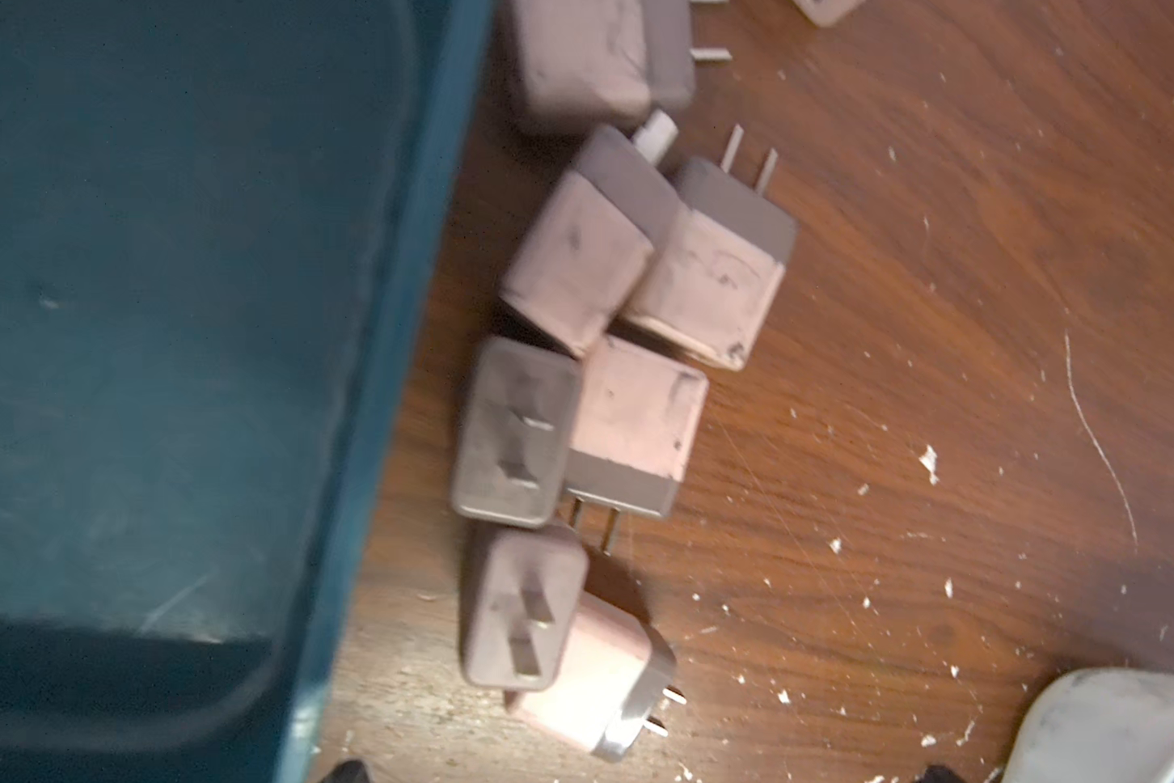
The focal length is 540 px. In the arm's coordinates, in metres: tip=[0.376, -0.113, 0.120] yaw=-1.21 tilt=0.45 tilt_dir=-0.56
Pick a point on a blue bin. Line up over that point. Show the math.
Blue bin: pixel (162, 129)
Going straight down, the gripper lands at: (562, 610)
Offset right in the image: about -0.085 m
Offset up in the image: about 0.112 m
Image right, in the arm's axes = (cos(yaw), sin(yaw)) = (cos(-1.21), sin(-1.21)) = (0.353, -0.936)
Image up, in the arm's axes = (-sin(yaw), cos(yaw)) = (0.936, 0.353)
Move = offset right * image right + offset up * image up = -0.085 * (0.353, -0.936) + 0.112 * (0.936, 0.353) = (0.075, 0.119) m
Target = tip + move = (0.376, -0.113) + (0.075, 0.119) = (0.451, 0.006) m
Length of the move = sqrt(0.075^2 + 0.119^2) = 0.141 m
Already lined up (within 0.02 m)? 0.141 >= 0.02, so no
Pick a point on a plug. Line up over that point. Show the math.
Plug: pixel (701, 301)
Going straight down, the gripper lands at: (562, 610)
Offset right in the image: about 0.046 m
Offset up in the image: about 0.074 m
Image right, in the arm's axes = (cos(yaw), sin(yaw)) = (cos(-1.21), sin(-1.21)) = (0.353, -0.936)
Image up, in the arm's axes = (-sin(yaw), cos(yaw)) = (0.936, 0.353)
Move = offset right * image right + offset up * image up = 0.046 * (0.353, -0.936) + 0.074 * (0.936, 0.353) = (0.086, -0.017) m
Target = tip + move = (0.376, -0.113) + (0.086, -0.017) = (0.462, -0.130) m
Length of the move = sqrt(0.086^2 + (-0.017)^2) = 0.088 m
Already lined up (within 0.02 m)? 0.088 >= 0.02, so no
